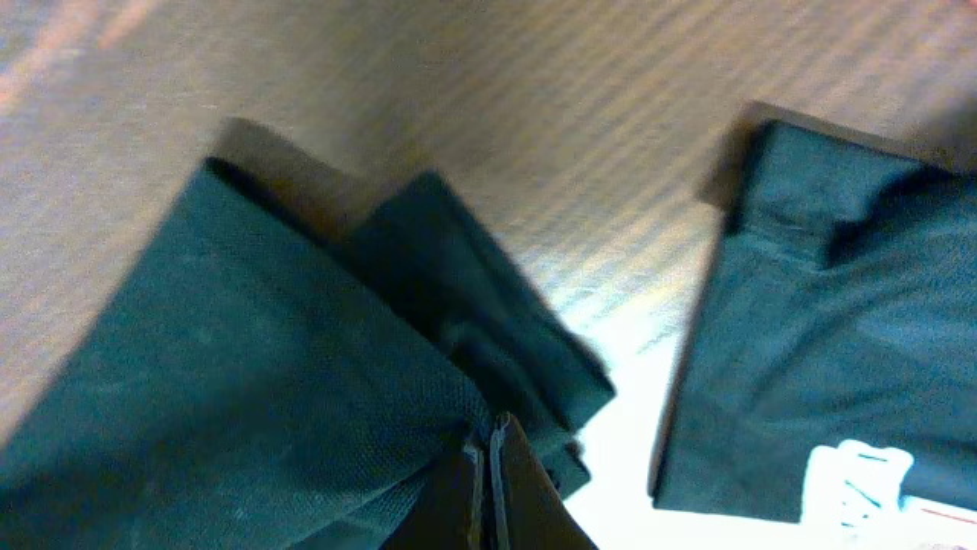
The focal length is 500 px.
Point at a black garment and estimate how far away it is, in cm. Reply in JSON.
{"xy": [246, 419], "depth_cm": 16.1}
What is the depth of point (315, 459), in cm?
15.8
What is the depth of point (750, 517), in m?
0.159
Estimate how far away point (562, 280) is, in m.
0.150
